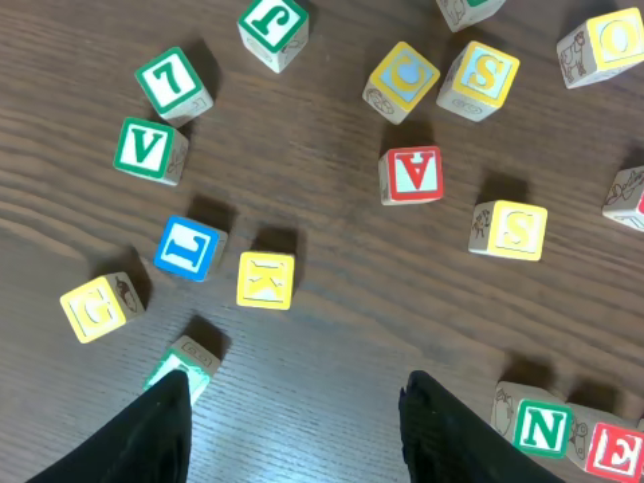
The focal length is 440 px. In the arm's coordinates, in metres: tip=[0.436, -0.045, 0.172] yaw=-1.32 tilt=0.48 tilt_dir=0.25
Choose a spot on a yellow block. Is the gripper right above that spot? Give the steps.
Yellow block: at (264, 289)
Spot straight below the gripper: (291, 308)
Error right in the image ≈ -0.015 m
Error up in the image ≈ 0.010 m
Image right, in the arm's axes = (cos(yaw), sin(yaw)) = (cos(-1.32), sin(-1.32)) = (0.248, -0.969)
Image up, in the arm's axes = (-sin(yaw), cos(yaw)) = (0.969, 0.248)
Move = error right × image right + error up × image up = -0.015 × (0.248, -0.969) + 0.010 × (0.969, 0.248) = (0.006, 0.017) m
New position = tip + move = (0.436, -0.045) + (0.006, 0.017) = (0.442, -0.028) m
Distance to move = √(0.006² + 0.017²) = 0.018 m
Lined up (within 0.02 m)? 0.018 < 0.02, so yes
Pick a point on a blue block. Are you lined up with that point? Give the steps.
Blue block: at (189, 239)
Spot straight below the gripper: (291, 308)
Error right in the image ≈ -0.058 m
Error up in the image ≈ 0.037 m
Image right, in the arm's axes = (cos(yaw), sin(yaw)) = (cos(-1.32), sin(-1.32)) = (0.248, -0.969)
Image up, in the arm's axes = (-sin(yaw), cos(yaw)) = (0.969, 0.248)
Move = error right × image right + error up × image up = -0.058 × (0.248, -0.969) + 0.037 × (0.969, 0.248) = (0.021, 0.065) m
New position = tip + move = (0.436, -0.045) + (0.021, 0.065) = (0.457, 0.020) m
Distance to move = √(0.021² + 0.065²) = 0.068 m
Lined up (within 0.02 m)? 0.068 ≥ 0.02, so no
